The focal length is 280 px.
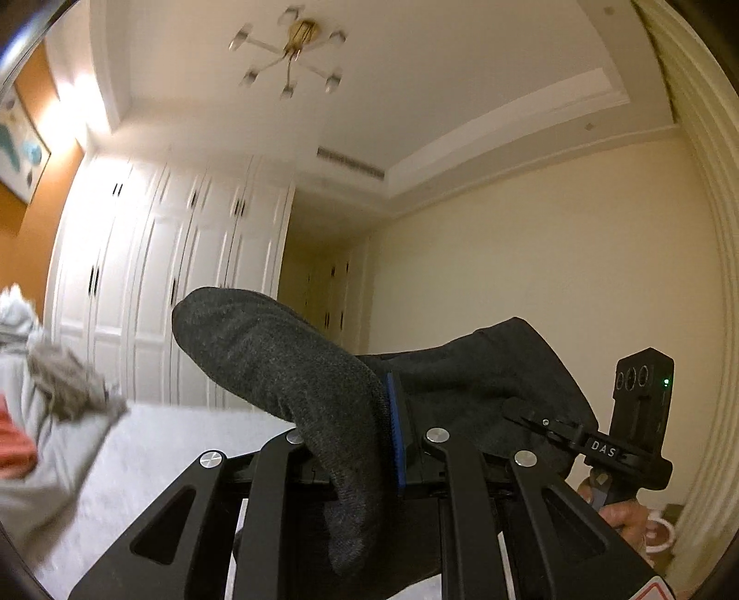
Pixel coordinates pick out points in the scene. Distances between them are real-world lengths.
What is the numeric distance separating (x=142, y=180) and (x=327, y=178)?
1781 mm

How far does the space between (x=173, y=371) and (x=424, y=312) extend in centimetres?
230.0

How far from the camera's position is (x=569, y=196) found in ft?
4.744

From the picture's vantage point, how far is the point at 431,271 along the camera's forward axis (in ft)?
8.581

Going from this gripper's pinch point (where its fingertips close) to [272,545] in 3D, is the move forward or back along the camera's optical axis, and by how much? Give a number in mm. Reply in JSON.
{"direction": "back", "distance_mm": 91}

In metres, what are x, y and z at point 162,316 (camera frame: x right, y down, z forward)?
(-1.696, 0.047, 1.870)

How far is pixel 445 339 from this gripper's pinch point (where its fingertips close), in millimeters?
2355

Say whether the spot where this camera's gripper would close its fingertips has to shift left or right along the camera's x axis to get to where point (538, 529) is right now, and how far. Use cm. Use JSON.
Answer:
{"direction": "right", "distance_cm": 3.6}

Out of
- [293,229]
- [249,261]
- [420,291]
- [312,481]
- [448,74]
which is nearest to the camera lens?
[312,481]

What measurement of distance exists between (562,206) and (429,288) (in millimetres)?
1428

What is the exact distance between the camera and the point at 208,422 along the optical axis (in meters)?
1.283

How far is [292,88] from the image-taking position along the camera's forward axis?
1.290 metres

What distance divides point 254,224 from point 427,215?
1.655 metres

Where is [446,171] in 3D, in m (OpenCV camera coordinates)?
(0.599, -1.114, 2.058)

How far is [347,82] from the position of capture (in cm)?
147.1

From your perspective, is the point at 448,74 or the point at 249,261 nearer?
the point at 448,74

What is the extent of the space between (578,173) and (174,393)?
134.95 inches

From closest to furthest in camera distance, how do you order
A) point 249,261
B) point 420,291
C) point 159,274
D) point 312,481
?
point 312,481 → point 159,274 → point 249,261 → point 420,291

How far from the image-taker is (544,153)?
1.485 m

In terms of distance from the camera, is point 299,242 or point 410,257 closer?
point 410,257

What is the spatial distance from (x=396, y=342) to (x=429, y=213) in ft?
4.481

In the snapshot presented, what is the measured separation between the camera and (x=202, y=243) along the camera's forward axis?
2069 mm

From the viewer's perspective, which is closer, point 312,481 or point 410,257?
point 312,481

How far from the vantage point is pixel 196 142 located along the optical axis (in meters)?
1.908

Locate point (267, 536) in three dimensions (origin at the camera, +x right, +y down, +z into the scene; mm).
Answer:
(-21, 46, 42)

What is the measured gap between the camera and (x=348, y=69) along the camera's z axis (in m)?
1.348

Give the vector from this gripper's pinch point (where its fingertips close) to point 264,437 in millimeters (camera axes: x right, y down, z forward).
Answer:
(-535, 597, 1121)
